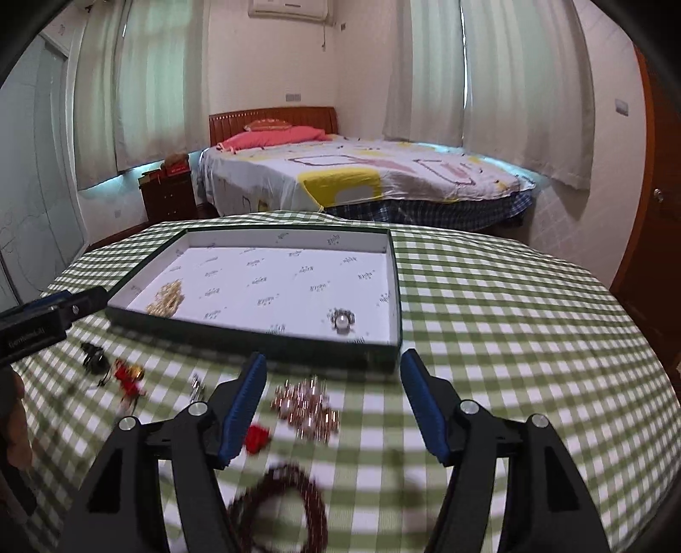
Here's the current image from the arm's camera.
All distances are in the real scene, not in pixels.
Straight-line distance, pixel (190, 147) to pixel (538, 249): 2.8 m.
Straight-line distance, pixel (359, 255) to pixel (242, 198): 0.7 m.
Straight-line distance, pixel (153, 287) to pixel (239, 111): 2.4 m.
The camera is separated from pixel (242, 198) by 0.9 m.
Pixel (538, 249) appears at a camera distance of 1.2 m.
The depth of pixel (153, 287) is 0.3 m.
The camera's distance to pixel (190, 147) comes out to 1.8 m.
